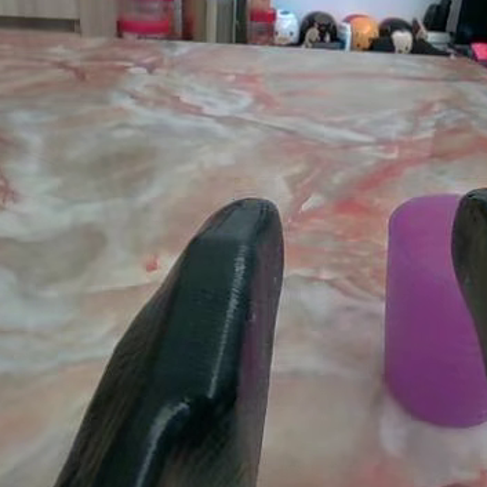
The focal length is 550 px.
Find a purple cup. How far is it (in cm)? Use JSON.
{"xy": [435, 370], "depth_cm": 22.0}
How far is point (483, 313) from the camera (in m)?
0.091
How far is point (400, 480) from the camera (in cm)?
21.4
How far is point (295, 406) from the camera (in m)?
0.243
